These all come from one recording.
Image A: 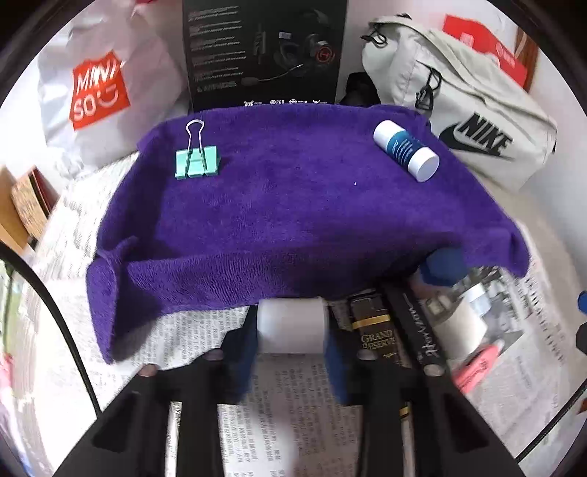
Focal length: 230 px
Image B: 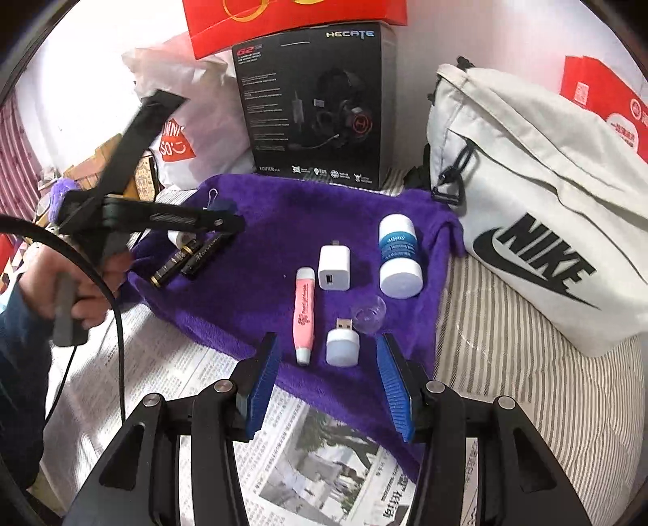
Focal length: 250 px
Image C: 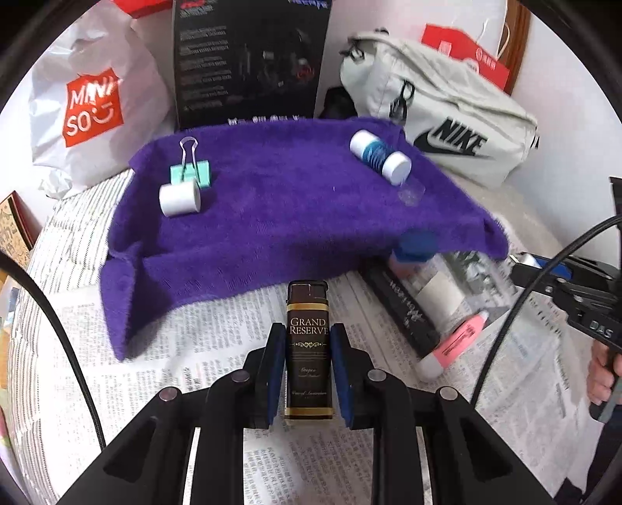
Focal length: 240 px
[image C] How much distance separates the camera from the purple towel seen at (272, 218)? About 0.20 metres.
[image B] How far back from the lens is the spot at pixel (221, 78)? About 0.28 metres.
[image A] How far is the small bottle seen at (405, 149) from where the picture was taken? About 0.19 metres.
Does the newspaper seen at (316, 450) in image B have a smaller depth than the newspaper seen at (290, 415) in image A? No.
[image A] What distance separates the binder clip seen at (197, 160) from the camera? About 0.18 metres.
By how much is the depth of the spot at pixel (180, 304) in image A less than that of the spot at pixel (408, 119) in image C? 0.15 metres.
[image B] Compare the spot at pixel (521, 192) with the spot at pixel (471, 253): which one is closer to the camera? The spot at pixel (521, 192).
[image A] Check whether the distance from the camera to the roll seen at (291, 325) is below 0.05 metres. No.
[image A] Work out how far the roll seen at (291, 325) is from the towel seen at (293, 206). About 0.10 metres.
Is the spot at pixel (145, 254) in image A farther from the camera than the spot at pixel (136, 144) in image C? No.
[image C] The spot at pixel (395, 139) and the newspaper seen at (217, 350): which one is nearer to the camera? The newspaper seen at (217, 350).
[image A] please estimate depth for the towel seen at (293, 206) About 0.17 metres.
